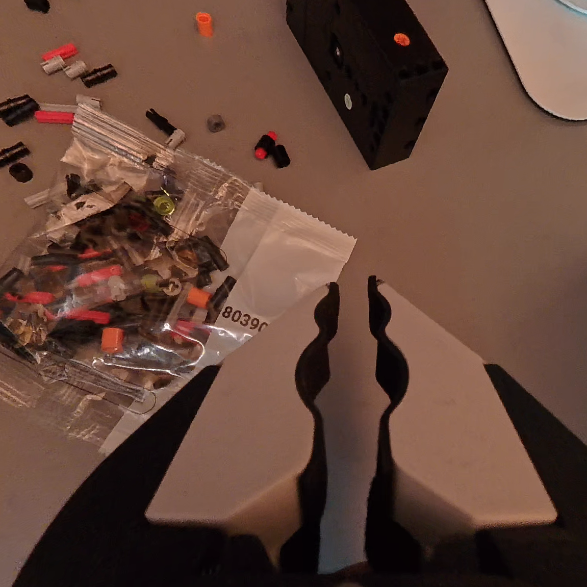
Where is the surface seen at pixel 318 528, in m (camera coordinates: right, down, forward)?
(0.011, 0.094, 0.158)

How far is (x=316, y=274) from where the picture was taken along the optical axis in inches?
7.61

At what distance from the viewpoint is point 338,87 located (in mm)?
217

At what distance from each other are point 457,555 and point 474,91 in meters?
0.258

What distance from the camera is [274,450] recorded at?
0.073 meters

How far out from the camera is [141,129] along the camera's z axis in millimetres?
220

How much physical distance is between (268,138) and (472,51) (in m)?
0.146

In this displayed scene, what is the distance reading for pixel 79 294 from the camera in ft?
0.582

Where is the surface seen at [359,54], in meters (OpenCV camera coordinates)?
(0.031, -0.104, 0.187)

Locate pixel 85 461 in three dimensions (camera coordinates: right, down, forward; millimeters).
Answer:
(-77, 65, 166)

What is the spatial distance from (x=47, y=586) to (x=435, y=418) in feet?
0.212

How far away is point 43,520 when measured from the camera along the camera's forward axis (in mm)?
159

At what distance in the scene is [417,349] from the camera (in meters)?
0.095

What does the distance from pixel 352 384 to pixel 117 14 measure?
0.228m

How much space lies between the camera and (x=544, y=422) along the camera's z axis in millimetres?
72

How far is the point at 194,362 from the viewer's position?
0.561 ft
